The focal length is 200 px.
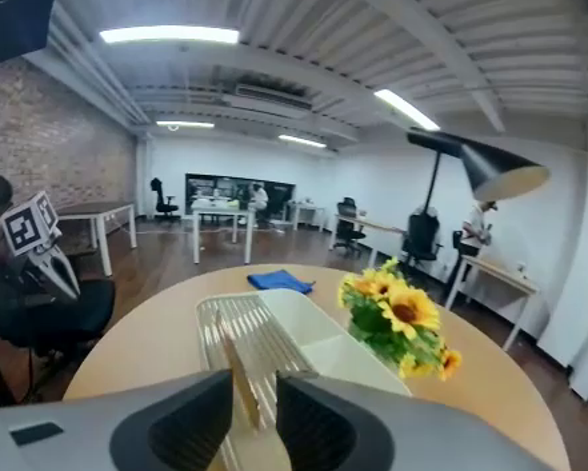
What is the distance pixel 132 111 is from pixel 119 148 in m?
0.84

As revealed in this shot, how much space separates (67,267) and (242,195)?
5.58 metres

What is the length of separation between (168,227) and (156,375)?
4638 mm

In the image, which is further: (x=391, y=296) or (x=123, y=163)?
(x=123, y=163)

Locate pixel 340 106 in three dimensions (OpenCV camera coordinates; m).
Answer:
(0.976, -2.556, 3.807)

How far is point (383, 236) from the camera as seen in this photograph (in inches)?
162.05

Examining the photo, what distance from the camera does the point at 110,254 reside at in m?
2.18

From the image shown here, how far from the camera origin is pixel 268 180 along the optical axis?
5.76m

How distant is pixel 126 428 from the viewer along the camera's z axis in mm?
28

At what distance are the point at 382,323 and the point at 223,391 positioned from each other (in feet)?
0.71

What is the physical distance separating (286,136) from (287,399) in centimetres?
588.0

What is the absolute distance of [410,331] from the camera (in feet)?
0.66

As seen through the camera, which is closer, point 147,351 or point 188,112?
point 147,351

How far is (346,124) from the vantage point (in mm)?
4687

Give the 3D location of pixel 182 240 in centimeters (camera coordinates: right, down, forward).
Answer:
(-195.7, 4.4, 320.5)

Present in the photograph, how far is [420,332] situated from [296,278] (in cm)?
43.0

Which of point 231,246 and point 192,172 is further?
point 192,172

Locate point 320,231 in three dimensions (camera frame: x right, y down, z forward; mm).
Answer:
(755, -119, 5802)

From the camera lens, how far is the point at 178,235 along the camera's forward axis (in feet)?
11.44

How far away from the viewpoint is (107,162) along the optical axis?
2779 mm

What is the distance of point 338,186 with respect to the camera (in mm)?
5470

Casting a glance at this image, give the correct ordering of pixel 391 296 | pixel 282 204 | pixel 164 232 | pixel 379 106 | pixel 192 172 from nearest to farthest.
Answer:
1. pixel 391 296
2. pixel 379 106
3. pixel 164 232
4. pixel 192 172
5. pixel 282 204

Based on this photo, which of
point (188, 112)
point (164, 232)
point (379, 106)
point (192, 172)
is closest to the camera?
point (379, 106)
